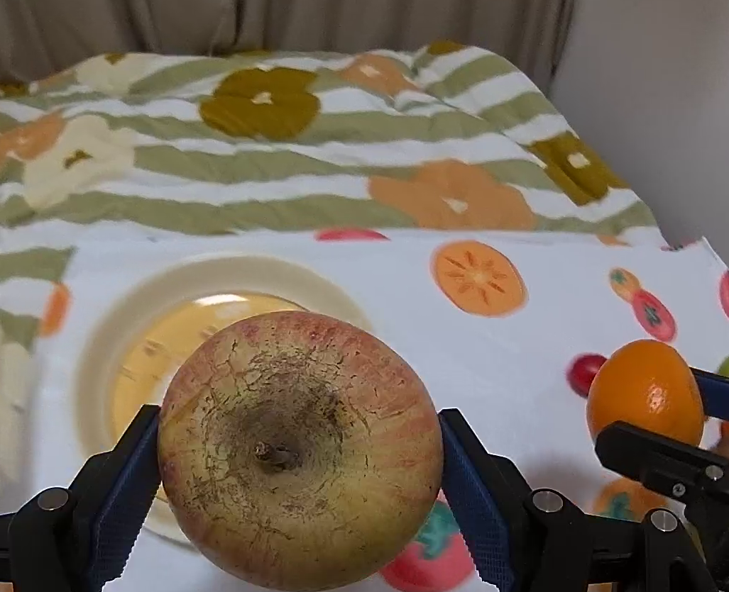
For this image, determine the depth of the spot at pixel (315, 6). 105.5 cm
For this image, determine the depth of the spot at pixel (404, 588). 20.2 cm
For this image, determine the depth of the spot at pixel (50, 101). 86.6 cm
For this image, determine the depth of the spot at pixel (429, 345). 31.2 cm
